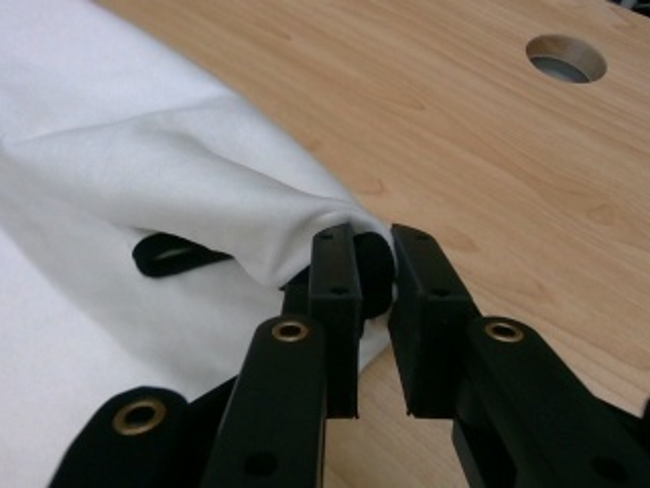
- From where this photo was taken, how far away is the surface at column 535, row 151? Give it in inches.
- 9.1 inches
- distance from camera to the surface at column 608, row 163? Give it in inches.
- 9.0 inches
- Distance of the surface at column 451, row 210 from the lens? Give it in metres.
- 0.209 metres
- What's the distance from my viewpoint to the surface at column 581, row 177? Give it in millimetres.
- 224 millimetres
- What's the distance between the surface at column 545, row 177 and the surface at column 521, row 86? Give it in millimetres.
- 72 millimetres
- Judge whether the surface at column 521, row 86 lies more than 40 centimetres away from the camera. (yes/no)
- no
